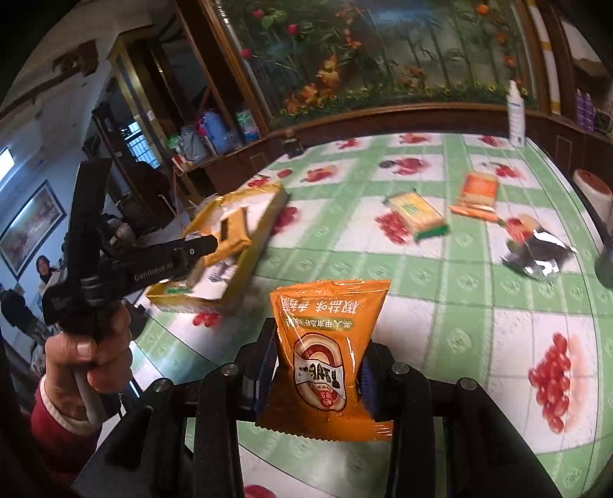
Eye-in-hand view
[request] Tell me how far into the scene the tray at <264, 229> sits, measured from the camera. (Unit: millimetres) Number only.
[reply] 368
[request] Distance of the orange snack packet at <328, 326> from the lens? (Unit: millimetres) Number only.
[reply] 102
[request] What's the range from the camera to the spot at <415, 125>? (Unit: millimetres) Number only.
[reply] 1011
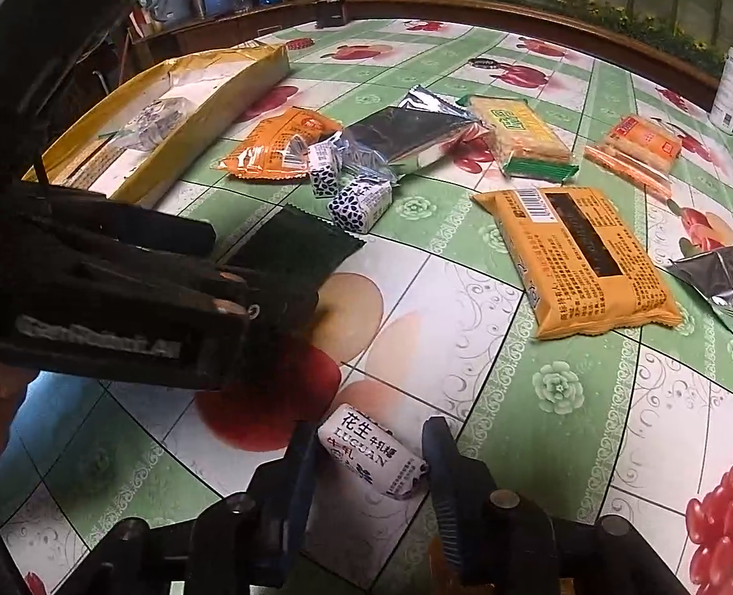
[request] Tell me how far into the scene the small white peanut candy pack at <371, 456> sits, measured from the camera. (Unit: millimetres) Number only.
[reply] 102
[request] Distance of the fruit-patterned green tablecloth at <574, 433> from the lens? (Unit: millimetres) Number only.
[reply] 117
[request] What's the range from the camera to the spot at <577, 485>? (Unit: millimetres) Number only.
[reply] 105
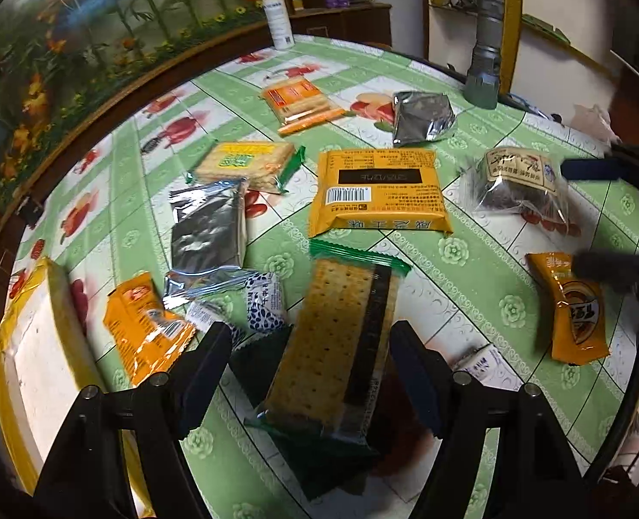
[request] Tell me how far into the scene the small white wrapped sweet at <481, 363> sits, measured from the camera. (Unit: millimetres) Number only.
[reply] 103
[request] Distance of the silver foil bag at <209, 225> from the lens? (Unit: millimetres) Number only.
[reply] 165
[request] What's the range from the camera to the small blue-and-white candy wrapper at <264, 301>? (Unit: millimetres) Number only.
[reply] 145
